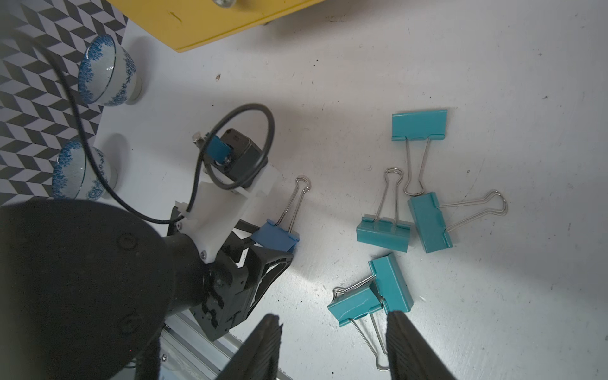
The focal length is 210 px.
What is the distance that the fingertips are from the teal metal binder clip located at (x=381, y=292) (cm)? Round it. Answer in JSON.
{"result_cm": 13}
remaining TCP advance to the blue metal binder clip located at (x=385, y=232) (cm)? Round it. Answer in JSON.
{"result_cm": 10}
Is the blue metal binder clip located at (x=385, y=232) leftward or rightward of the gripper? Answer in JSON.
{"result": "right"}
